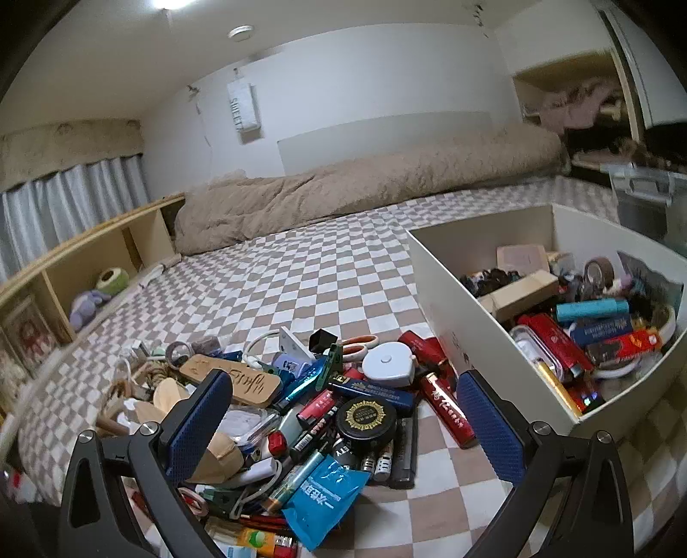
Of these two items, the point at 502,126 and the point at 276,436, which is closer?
the point at 276,436

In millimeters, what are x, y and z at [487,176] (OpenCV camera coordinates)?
(562, -474, 869)

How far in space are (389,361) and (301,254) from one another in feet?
1.73

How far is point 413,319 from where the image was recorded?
353mm

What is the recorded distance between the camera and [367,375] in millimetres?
244

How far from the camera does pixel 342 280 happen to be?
51.1 centimetres

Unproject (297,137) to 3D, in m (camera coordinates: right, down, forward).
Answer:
(-0.242, -0.791, 1.140)

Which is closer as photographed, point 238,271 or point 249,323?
point 249,323

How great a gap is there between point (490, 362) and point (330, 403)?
15.3cm

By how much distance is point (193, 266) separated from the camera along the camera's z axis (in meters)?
0.89

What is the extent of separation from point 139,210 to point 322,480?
1.20 m

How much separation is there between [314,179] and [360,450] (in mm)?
1101

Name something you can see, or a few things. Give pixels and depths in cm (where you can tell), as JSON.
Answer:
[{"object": "folded beige duvet", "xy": [343, 192], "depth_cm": 99.5}, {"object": "black round tin", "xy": [366, 417], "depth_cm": 19.3}, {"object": "white container", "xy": [451, 295], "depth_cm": 20.2}, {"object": "wooden shelf", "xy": [86, 262]}]

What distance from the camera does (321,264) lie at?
2.014 feet

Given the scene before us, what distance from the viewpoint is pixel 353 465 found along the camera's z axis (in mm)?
171

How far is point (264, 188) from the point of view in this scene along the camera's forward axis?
1.07 m

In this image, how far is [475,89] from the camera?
3.198ft

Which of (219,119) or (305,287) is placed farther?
(219,119)
